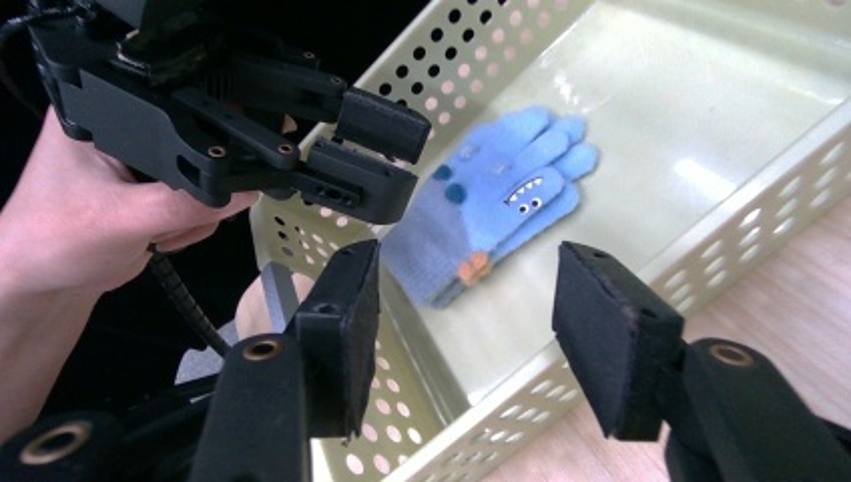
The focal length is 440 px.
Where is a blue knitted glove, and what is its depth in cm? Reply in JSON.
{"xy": [498, 193], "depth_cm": 24.6}
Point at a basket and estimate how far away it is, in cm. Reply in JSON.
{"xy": [705, 83], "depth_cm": 22.5}
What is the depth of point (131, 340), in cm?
107.8
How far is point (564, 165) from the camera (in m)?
0.246
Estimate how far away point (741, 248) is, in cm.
15.5
